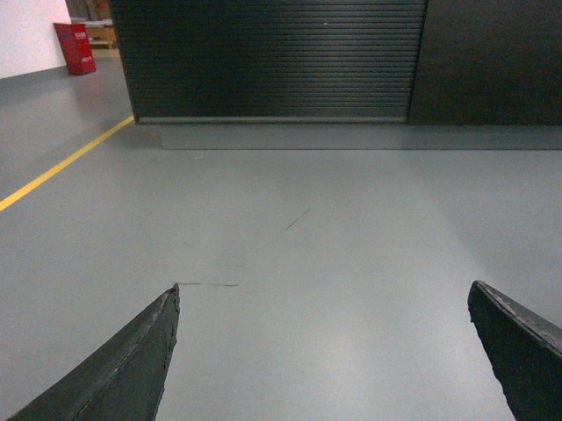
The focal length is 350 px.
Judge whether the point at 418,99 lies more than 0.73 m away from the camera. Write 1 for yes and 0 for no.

1

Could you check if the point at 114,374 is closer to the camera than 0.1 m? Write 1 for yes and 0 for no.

1

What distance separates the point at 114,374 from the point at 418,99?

1.84 m

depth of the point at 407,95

1.68 m

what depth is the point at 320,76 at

1.65 m

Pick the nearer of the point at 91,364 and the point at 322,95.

The point at 91,364

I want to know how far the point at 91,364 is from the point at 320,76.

1.73 m

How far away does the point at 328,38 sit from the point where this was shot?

1.57 m

